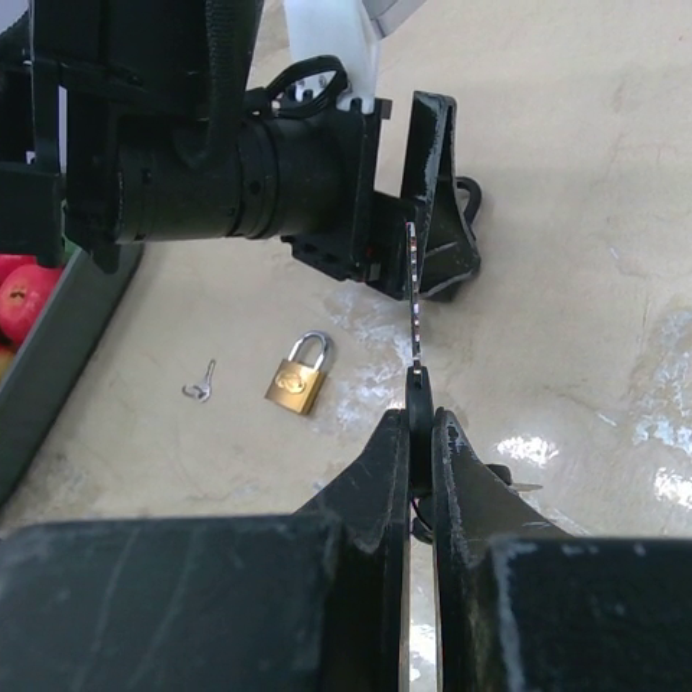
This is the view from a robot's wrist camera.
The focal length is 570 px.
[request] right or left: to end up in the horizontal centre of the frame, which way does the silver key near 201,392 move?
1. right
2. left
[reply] 1. right
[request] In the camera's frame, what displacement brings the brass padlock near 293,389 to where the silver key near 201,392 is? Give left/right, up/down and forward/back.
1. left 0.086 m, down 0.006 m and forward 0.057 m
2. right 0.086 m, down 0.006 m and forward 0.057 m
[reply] 1. left 0.086 m, down 0.006 m and forward 0.057 m
